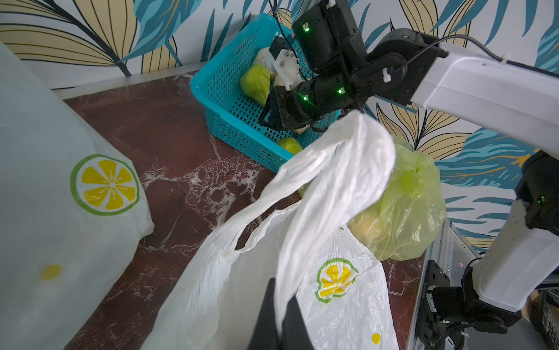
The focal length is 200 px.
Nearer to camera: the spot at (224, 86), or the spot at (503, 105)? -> spot at (503, 105)
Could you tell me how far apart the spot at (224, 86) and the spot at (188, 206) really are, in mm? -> 232
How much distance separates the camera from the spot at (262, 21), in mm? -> 472
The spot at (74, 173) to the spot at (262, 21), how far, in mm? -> 473
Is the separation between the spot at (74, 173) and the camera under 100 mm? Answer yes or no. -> no
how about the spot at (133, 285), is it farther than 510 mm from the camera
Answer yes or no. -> no
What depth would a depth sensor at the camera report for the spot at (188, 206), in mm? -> 320
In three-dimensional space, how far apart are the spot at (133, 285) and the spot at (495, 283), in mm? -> 540
